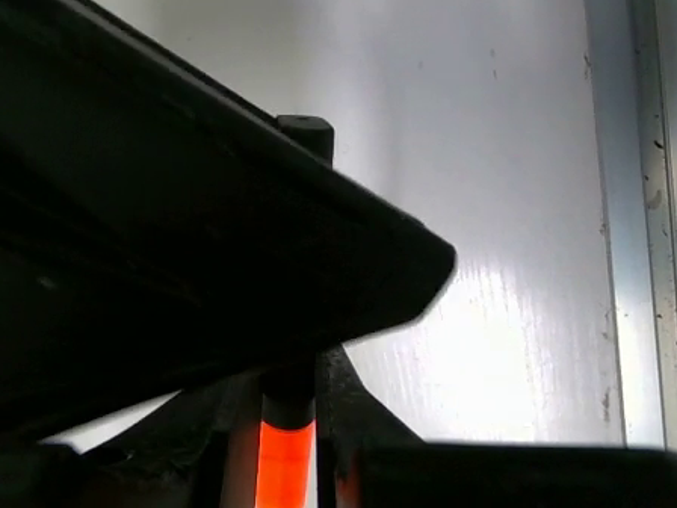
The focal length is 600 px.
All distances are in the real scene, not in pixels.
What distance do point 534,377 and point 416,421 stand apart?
0.188ft

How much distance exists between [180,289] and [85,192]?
0.015 metres

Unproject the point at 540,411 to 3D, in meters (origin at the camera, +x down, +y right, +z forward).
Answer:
(0.068, 0.087, 0.256)

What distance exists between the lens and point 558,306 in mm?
244

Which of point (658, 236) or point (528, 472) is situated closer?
point (528, 472)

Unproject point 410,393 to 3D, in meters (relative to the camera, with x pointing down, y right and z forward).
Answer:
(0.064, 0.033, 0.272)

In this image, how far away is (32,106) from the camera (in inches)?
2.37

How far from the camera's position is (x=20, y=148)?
62 mm

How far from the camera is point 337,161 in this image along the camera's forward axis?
25.8cm

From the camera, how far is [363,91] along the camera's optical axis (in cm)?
24.7

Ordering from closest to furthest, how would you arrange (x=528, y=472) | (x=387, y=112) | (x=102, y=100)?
1. (x=528, y=472)
2. (x=102, y=100)
3. (x=387, y=112)

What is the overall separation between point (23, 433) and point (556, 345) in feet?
0.724

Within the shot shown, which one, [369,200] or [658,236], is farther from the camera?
[658,236]

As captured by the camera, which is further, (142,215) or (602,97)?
(602,97)

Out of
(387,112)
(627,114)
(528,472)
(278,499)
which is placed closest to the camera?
(528,472)

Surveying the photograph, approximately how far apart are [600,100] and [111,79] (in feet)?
0.677

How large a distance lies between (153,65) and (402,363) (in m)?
0.225

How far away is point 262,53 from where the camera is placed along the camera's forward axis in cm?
25.6

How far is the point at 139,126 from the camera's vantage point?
0.208 feet

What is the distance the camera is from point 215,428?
0.085m

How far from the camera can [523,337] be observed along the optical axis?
251 millimetres

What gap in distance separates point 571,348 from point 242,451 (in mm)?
187

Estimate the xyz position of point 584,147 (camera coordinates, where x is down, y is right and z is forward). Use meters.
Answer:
(-0.040, 0.092, 0.228)
